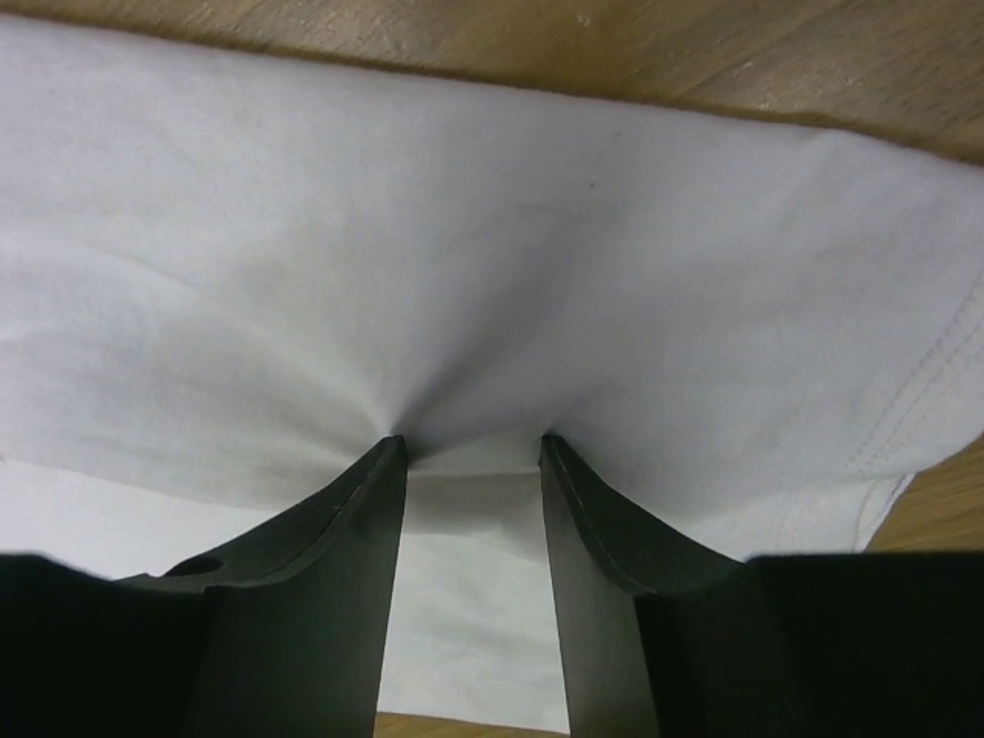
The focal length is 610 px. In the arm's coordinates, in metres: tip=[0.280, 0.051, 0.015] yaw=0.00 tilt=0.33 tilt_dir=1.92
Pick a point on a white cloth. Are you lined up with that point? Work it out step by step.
White cloth: pixel (274, 265)
Spot straight below the gripper: (471, 451)
Error right in the picture: about -0.041 m
Error up in the picture: about 0.047 m
Picture right, in the arm's axes = (cos(yaw), sin(yaw)) = (cos(0.00), sin(0.00)) = (1.000, 0.000)
Picture up, in the arm's axes = (-sin(yaw), cos(yaw)) = (0.000, 1.000)
Move = error right * picture right + error up * picture up = -0.041 * (1.000, 0.000) + 0.047 * (0.000, 1.000) = (-0.041, 0.047) m
New position = tip + move = (0.280, 0.051) + (-0.041, 0.047) = (0.239, 0.098) m
Distance to move = sqrt((-0.041)^2 + 0.047^2) = 0.062 m
Lined up (within 0.02 m)? 0.062 >= 0.02, so no
